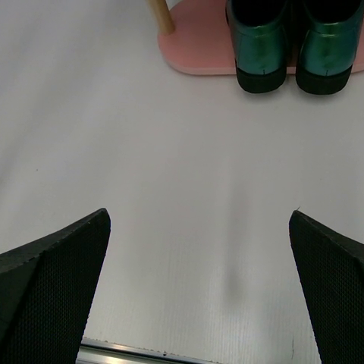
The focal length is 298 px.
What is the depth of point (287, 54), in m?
0.400
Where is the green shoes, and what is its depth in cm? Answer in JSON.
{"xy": [260, 45], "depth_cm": 36.7}
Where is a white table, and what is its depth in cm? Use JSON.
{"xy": [186, 152], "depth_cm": 46.0}
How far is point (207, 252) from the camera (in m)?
0.403
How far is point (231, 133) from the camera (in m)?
0.456
